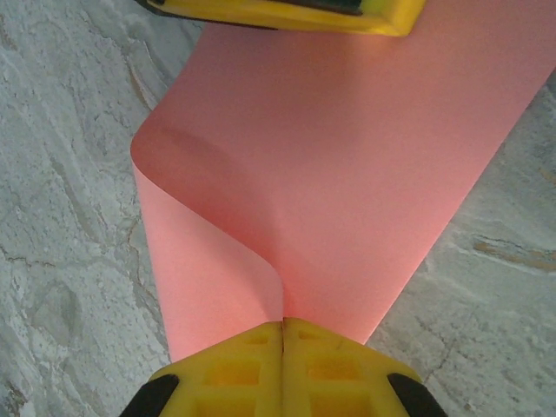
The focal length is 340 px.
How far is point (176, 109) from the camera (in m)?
0.122
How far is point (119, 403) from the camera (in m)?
0.141
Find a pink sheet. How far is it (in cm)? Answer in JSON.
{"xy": [306, 162], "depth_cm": 10.3}
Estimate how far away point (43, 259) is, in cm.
15.8
